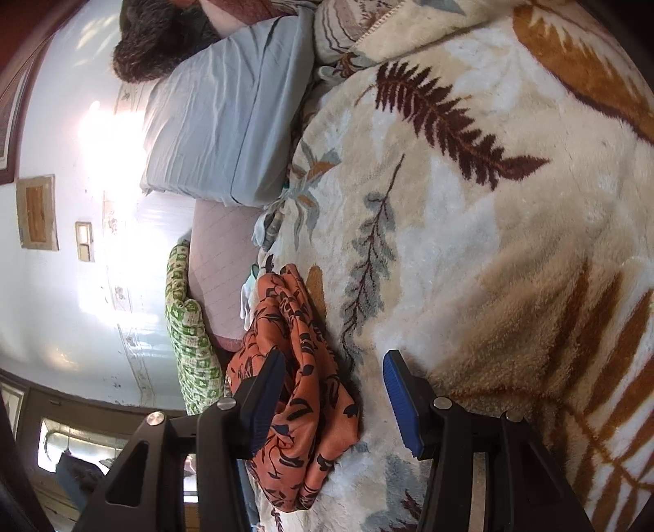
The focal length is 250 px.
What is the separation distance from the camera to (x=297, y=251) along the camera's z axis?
366mm

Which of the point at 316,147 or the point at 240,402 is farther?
the point at 316,147

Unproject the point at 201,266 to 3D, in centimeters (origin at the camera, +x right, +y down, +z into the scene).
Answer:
(-33.8, -5.7, 58.9)

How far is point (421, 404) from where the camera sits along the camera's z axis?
78 millimetres

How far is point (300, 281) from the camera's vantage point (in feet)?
1.071

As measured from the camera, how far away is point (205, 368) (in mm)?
655

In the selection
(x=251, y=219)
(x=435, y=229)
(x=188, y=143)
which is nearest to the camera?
(x=435, y=229)

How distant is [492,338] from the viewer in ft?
0.286

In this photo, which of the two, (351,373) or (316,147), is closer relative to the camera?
(351,373)

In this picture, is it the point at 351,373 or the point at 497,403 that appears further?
the point at 351,373

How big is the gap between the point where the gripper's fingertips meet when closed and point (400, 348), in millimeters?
37

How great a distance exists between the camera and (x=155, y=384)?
1.146 metres

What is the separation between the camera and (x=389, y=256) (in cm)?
17.9

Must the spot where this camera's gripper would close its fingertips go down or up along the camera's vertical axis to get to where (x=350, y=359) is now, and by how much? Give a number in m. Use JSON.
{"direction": "down", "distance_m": 0.027}

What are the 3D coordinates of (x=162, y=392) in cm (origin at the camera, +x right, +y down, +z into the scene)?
(-104.8, 64.4, 120.0)

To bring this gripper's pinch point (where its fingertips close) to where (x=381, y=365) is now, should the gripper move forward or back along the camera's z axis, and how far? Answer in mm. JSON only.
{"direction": "forward", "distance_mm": 35}

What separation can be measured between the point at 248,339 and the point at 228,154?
0.277 metres

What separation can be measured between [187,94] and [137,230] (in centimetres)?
56.8

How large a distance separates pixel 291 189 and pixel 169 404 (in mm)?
1522

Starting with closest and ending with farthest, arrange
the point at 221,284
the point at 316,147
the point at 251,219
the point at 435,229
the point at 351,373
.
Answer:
the point at 435,229, the point at 351,373, the point at 316,147, the point at 251,219, the point at 221,284

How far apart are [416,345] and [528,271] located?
0.067 m

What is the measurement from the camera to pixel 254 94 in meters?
0.279

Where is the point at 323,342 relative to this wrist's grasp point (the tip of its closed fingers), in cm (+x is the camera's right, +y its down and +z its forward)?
(-0.9, 1.4, 10.3)

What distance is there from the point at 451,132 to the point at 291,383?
0.230m

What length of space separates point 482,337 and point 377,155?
17.5 cm

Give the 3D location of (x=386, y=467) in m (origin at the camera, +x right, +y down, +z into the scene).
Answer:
(0.041, 0.134, 0.151)

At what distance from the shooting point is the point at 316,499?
0.235m
